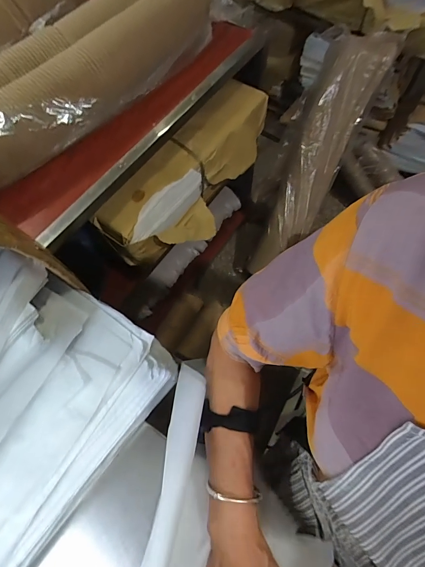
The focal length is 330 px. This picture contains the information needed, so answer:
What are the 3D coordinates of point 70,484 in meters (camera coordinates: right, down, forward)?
(-0.158, 0.224, 0.372)

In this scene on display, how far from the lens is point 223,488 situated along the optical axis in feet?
1.143

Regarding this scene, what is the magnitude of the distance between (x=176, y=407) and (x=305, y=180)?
0.962 meters

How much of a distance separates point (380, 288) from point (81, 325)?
324 millimetres

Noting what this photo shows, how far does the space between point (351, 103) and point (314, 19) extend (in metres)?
0.570

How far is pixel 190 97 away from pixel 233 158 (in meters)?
0.175

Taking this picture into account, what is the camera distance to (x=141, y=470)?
424mm

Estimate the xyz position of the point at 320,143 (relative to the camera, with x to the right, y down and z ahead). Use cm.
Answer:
(35.2, -45.2, 108.3)

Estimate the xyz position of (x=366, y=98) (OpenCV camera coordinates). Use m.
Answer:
(0.471, -0.566, 1.021)

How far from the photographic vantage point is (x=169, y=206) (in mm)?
730

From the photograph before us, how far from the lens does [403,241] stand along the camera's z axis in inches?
8.20

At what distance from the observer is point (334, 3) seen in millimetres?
1234

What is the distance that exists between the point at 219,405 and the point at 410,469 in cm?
19.3

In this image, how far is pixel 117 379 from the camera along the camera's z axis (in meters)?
0.397

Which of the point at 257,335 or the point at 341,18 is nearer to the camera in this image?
the point at 257,335

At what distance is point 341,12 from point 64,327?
1.537m

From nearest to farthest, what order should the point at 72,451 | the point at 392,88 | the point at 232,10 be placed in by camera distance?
1. the point at 72,451
2. the point at 232,10
3. the point at 392,88

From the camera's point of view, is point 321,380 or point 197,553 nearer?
point 197,553

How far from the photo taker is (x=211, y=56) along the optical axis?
2.561 feet

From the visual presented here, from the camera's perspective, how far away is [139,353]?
406 millimetres

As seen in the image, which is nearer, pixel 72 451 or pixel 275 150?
pixel 72 451

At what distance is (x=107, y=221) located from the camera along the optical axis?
0.684m

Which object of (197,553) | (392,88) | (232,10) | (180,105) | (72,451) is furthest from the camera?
(392,88)
